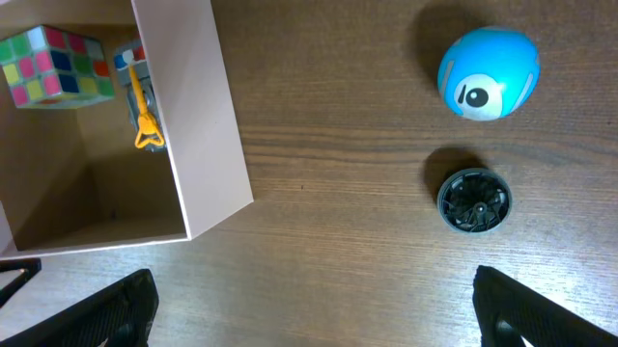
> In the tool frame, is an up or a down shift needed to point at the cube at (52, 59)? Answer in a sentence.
For pointing at the cube at (52, 59), the required vertical shift in the tool frame is up.
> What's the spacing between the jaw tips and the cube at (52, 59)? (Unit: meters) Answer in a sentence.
The distance separating the cube at (52, 59) from the fingertips is 0.298 metres.
